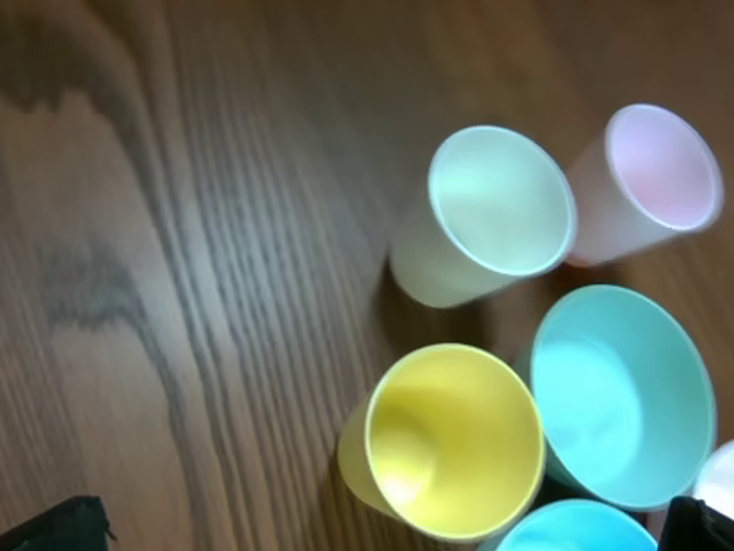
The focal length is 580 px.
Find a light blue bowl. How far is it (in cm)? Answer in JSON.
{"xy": [610, 367], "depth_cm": 36.6}
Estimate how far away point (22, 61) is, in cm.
30.3
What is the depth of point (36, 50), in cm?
30.7
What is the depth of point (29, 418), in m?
0.256
